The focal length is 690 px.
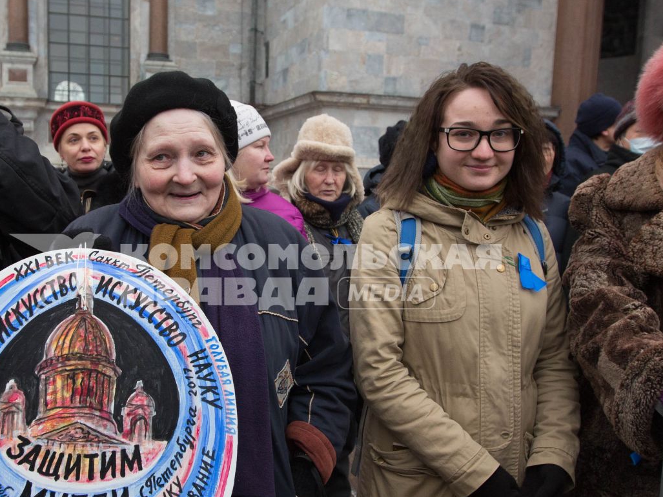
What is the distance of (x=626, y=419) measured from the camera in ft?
5.73

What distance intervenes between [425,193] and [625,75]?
16.2 m

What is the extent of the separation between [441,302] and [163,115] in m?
0.91

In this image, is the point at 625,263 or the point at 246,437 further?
the point at 625,263

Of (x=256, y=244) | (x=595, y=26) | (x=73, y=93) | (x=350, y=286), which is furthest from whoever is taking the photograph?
(x=73, y=93)

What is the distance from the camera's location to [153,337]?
1.42m

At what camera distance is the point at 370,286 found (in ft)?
6.52

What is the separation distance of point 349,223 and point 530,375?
1936 millimetres

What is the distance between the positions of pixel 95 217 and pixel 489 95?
3.76 ft

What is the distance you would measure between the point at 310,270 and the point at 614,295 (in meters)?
0.78

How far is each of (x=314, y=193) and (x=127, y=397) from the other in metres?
2.52

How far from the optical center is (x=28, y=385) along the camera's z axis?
134 cm

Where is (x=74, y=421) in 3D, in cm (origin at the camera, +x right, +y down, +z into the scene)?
(-53, 35, 135)

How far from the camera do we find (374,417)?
2.09m

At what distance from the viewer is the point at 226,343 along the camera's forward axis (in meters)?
1.56

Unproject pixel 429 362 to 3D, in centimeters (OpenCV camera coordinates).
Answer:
(28, 33, 200)

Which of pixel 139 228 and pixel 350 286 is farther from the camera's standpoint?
pixel 350 286

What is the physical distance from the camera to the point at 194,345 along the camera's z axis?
1.43 m

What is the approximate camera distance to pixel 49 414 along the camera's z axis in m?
1.34

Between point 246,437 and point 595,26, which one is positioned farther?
point 595,26

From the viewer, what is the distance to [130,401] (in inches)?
54.8

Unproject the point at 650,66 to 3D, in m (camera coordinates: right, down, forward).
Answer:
(0.93, -0.53, 2.17)

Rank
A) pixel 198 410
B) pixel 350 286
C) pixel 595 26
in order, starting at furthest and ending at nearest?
1. pixel 595 26
2. pixel 350 286
3. pixel 198 410
